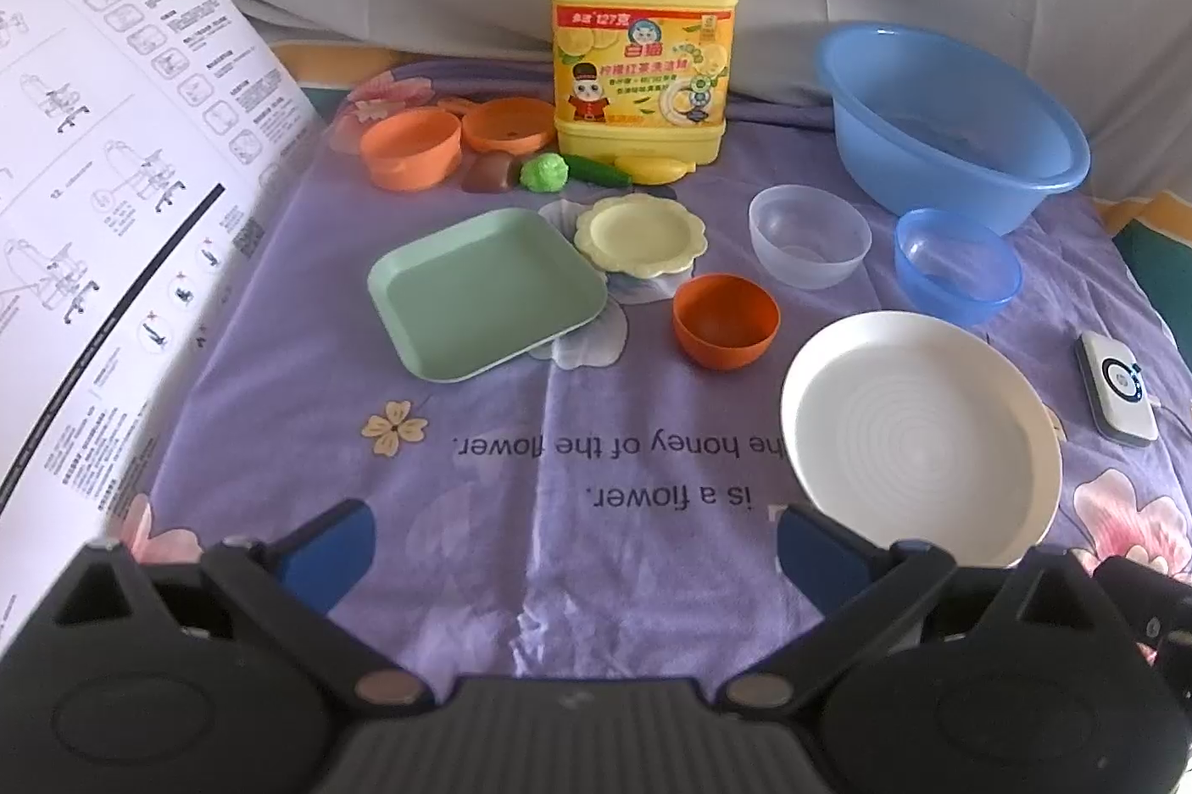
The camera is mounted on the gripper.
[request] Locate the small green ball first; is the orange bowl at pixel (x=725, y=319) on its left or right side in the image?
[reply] right
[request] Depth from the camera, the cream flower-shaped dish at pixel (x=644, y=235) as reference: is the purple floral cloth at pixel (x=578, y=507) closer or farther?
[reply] closer
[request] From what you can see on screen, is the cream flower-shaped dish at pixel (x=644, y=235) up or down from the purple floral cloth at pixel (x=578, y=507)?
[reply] up
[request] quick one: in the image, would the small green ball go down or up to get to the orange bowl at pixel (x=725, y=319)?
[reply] down
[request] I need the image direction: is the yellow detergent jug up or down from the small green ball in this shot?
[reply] up
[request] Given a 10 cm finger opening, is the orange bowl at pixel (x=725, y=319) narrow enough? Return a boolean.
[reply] True
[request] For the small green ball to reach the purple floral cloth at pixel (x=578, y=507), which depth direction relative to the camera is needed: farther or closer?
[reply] closer
